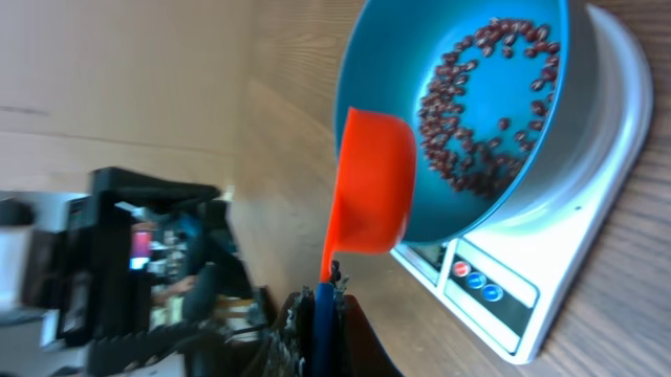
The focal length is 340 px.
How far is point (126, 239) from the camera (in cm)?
25.6
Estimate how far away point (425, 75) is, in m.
0.258
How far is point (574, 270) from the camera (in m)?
0.192
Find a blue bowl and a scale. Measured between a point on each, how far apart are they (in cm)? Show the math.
Blue bowl: at (406, 30), depth ≈ 24.1 cm
Scale: at (497, 273), depth ≈ 22.5 cm
Gap across the image ≈ 17.8 cm
Depth gap = 24.1 − 22.5 = 1.6 cm
Straight-line distance = √(gap across the image² + depth gap²) = √(17.8² + 1.6²) = 17.9 cm
